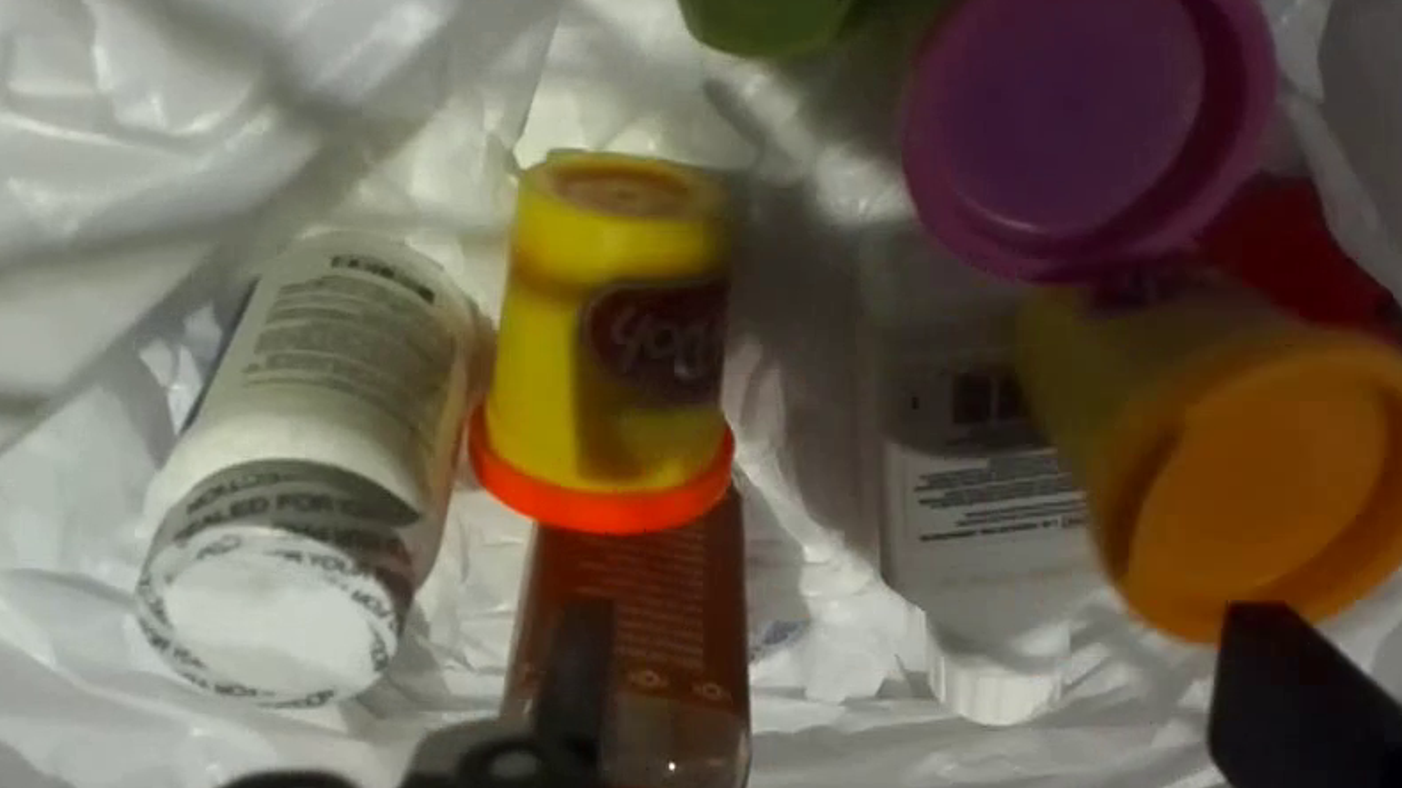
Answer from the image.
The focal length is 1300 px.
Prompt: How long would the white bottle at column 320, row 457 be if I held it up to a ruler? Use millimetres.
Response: 89 mm.

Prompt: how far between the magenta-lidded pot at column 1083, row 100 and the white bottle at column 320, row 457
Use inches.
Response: 4.9 in.

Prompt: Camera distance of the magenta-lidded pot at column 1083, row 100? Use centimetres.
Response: 18.5 cm.

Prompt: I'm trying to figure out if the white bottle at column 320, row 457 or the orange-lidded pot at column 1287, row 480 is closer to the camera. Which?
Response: The orange-lidded pot.

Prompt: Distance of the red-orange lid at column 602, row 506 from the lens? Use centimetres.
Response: 22.3 cm.

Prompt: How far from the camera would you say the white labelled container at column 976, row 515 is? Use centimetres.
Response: 25.1 cm.

